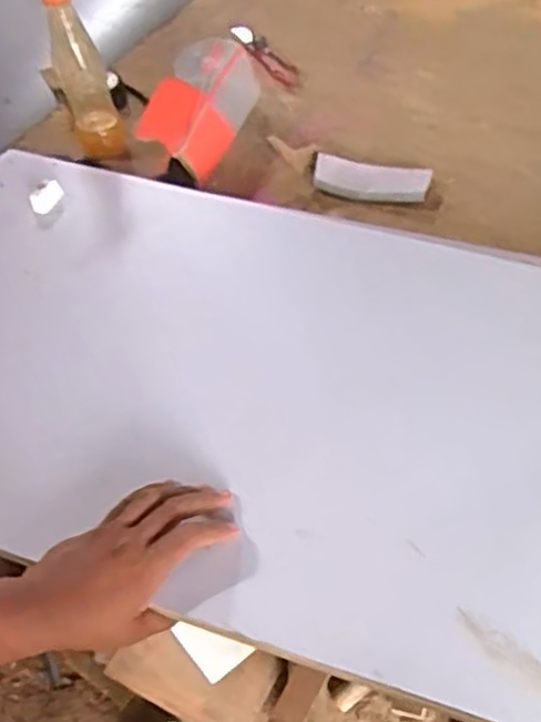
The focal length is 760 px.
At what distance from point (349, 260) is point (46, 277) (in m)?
0.34

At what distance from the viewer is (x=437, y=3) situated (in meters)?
1.32

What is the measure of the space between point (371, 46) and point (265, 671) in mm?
1055

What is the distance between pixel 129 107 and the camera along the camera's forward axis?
1.17 metres

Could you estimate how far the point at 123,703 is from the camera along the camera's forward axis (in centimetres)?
139.2

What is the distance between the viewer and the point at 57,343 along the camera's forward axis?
0.87 meters

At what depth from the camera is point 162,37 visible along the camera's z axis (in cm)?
130.7

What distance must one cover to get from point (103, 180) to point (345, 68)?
0.43 metres

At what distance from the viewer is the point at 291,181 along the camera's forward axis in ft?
3.36

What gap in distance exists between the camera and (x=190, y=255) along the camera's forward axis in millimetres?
895

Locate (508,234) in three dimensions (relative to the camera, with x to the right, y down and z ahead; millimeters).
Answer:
(293, -147, 958)

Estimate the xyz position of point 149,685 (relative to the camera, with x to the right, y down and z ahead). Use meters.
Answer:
(-0.230, 0.616, 1.378)

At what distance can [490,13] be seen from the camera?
50.50 inches

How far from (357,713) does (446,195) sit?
0.92 meters

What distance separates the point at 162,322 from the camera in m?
0.87

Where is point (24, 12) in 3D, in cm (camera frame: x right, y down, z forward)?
(-39.1, -54.5, 141.0)

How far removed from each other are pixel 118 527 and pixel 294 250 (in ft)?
1.29
